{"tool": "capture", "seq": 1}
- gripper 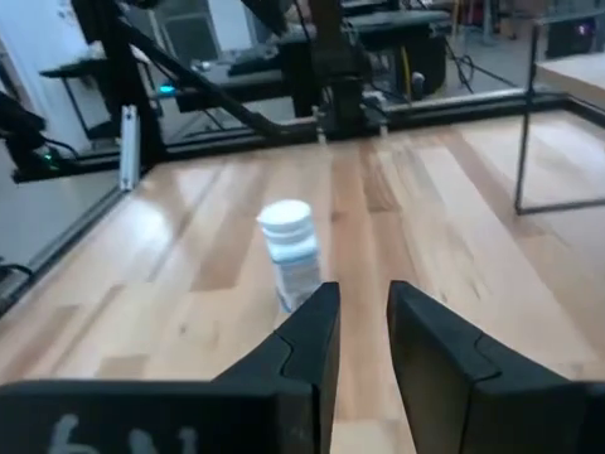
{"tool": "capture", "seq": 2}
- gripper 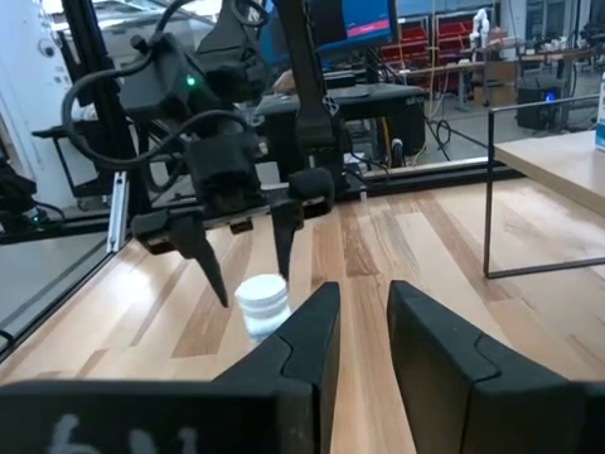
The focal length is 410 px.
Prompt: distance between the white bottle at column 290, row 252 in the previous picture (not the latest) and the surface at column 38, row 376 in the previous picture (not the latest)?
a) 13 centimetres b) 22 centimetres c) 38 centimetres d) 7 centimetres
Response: b)

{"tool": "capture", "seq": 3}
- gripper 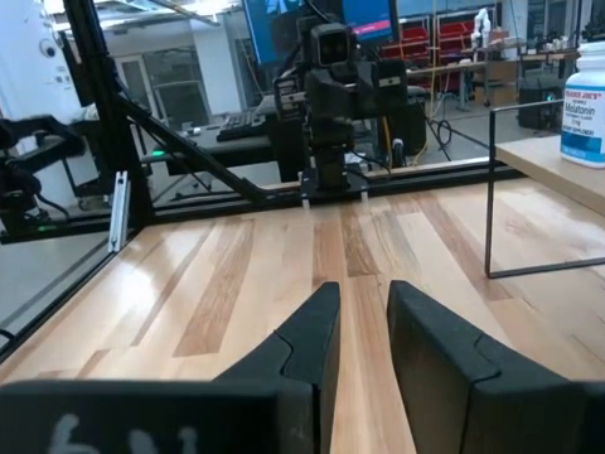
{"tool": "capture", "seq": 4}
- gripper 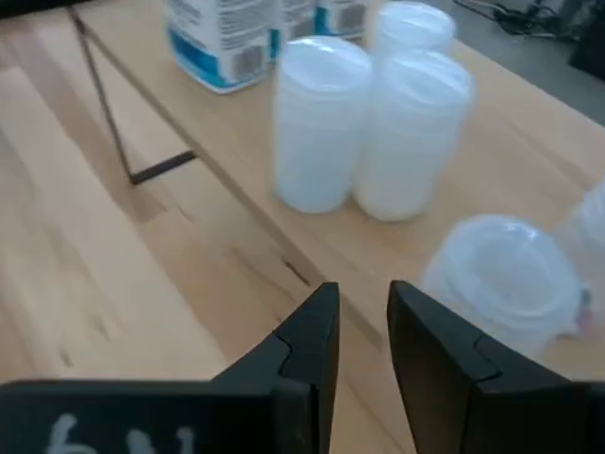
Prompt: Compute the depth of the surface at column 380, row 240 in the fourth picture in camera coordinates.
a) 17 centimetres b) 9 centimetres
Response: a)

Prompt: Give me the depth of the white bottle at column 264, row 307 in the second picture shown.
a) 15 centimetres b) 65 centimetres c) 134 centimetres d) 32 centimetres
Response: d)

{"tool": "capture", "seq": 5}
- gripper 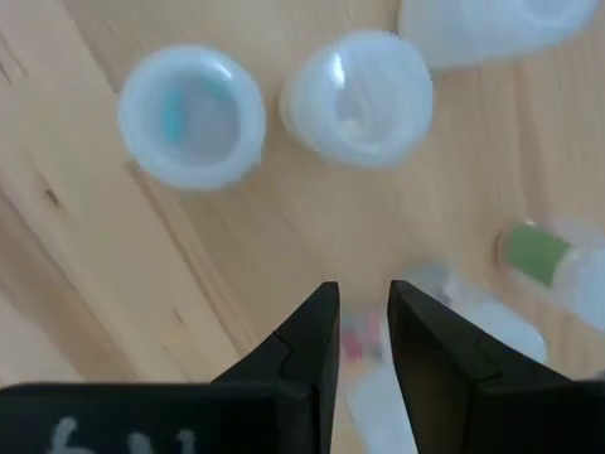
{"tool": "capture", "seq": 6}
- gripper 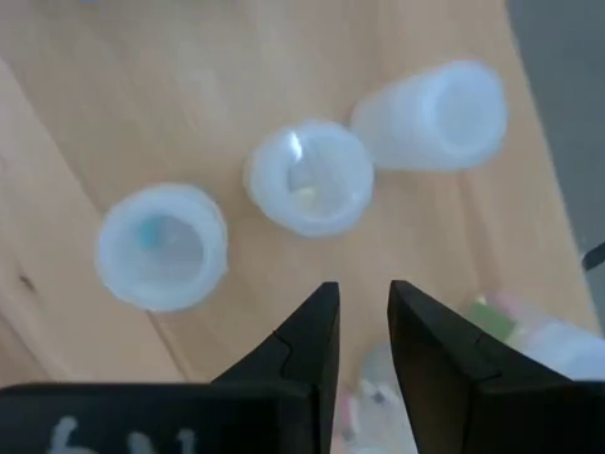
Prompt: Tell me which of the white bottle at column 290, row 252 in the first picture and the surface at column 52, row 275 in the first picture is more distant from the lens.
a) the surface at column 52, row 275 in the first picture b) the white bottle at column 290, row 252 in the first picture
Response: a)

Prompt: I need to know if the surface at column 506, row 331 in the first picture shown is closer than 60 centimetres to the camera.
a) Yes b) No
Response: a)

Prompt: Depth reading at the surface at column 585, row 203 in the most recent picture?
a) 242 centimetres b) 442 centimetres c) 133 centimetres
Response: c)

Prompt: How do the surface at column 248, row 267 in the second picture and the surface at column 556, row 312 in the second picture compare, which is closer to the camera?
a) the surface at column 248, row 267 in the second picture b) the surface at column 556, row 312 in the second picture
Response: b)

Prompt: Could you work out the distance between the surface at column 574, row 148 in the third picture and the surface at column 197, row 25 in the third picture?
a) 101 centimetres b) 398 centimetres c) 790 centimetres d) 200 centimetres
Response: b)

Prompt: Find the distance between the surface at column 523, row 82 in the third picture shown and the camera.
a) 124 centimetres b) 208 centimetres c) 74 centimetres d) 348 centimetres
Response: d)

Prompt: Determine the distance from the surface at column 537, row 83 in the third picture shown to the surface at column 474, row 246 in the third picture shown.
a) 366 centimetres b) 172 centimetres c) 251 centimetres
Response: a)

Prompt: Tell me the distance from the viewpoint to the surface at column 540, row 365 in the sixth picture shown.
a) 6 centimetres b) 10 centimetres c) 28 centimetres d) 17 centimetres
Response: a)

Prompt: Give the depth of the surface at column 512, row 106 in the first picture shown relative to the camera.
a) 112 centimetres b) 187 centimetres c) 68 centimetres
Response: c)

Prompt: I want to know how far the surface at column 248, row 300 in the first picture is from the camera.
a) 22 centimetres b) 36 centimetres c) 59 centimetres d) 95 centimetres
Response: b)

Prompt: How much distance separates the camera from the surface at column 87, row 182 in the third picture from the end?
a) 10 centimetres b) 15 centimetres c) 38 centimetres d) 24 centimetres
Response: c)

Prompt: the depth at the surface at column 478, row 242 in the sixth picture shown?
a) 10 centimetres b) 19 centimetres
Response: b)

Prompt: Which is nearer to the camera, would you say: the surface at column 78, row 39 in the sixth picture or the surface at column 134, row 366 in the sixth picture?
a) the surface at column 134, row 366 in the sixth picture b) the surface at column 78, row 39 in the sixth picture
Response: b)

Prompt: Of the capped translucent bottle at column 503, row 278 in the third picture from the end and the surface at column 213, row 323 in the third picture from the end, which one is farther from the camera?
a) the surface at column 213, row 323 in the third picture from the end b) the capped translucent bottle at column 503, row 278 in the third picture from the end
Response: a)

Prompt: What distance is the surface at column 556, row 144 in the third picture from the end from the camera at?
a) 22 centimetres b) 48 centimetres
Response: a)

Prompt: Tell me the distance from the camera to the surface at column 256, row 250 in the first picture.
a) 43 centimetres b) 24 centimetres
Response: a)

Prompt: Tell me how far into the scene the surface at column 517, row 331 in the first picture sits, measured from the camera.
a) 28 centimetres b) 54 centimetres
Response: a)

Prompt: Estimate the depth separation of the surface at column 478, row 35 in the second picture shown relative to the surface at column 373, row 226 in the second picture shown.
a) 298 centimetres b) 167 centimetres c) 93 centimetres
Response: a)

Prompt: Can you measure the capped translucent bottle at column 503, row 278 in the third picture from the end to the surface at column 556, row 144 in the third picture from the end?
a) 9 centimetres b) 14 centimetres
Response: b)

